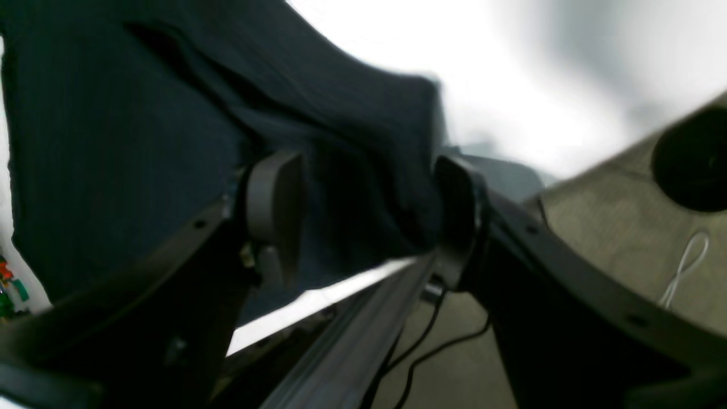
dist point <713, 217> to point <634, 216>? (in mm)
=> My estimate is 129mm.
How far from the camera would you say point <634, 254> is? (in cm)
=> 72.4cm from the camera.
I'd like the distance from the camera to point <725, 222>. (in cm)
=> I'd say 62.3cm.
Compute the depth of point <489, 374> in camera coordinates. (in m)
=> It's about 1.059m away.
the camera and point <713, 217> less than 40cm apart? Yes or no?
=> no
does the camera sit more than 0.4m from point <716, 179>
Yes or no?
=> yes
